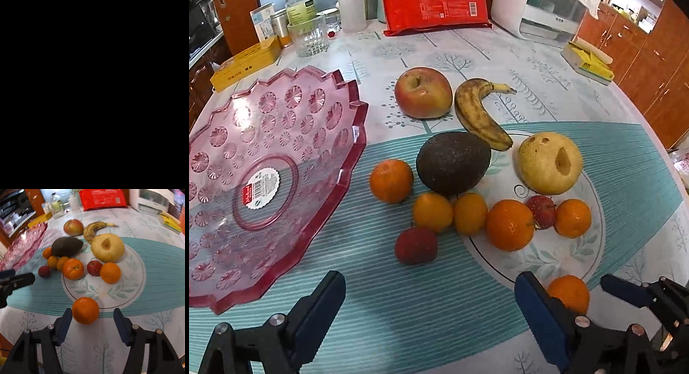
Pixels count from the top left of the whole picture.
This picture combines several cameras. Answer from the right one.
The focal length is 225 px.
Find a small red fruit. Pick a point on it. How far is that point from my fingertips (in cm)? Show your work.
Where the fingertips would meet: at (426, 271), depth ≈ 13.1 cm
Small red fruit: at (415, 244), depth ≈ 16.9 cm
Ahead = object depth - fingertip depth = 16.9 - 13.1 = 3.8 cm
Right of the fingertips ≈ -0.9 cm
Down from the fingertips ≈ -1.1 cm
Straight-line distance = √(ahead² + right² + down²) = √(3.8² + (-0.9)² + (-1.1)²) = 4.1 cm
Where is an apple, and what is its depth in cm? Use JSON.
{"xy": [423, 91], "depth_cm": 21.4}
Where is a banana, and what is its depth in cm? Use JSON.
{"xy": [477, 111], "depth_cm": 23.2}
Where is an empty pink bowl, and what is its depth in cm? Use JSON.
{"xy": [257, 192], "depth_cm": 19.9}
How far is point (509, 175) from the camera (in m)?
0.23
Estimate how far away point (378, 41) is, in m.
0.36
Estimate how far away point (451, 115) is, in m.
0.27
